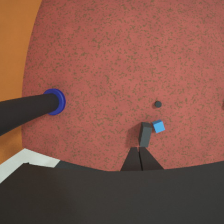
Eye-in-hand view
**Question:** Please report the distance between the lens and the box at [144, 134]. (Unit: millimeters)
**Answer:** I'd say 395 mm.

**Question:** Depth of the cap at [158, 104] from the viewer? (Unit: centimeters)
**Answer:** Depth: 42.0 cm.

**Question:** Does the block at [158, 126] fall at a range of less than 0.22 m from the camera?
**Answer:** no

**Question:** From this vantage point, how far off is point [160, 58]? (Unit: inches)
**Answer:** About 16.1 in.

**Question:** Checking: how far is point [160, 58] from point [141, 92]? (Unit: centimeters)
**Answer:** 12.5 cm or so.

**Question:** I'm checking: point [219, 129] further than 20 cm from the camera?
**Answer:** yes

